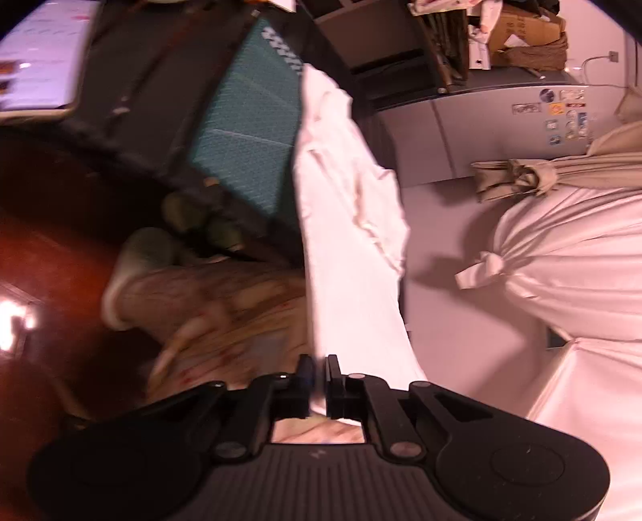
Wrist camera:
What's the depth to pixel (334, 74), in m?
It's roughly 0.449m from the lens.

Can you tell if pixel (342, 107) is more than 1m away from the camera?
no

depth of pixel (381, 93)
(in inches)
Its depth is about 45.5in.

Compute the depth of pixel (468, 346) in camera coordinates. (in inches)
45.6in or so.

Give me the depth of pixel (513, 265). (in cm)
Approximately 102.5cm.

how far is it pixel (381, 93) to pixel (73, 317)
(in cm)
About 146.4cm.

